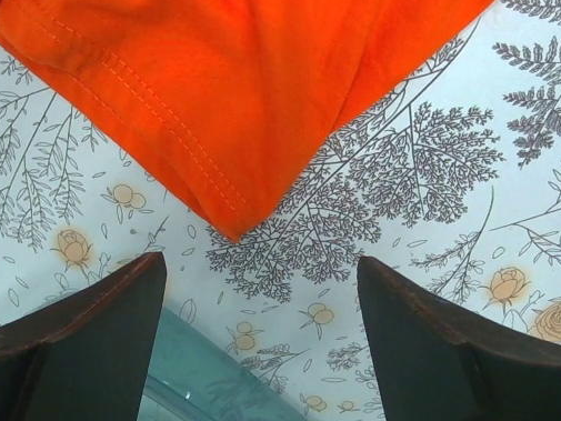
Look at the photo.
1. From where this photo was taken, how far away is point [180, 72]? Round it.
about 18 centimeters
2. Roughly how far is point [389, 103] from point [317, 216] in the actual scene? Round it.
about 6 centimeters
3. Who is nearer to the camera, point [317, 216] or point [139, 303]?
point [139, 303]
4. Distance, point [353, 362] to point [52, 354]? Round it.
about 20 centimeters
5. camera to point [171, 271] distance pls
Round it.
about 23 centimeters
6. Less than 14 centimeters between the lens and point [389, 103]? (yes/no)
no
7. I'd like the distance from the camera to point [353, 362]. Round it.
about 25 centimeters
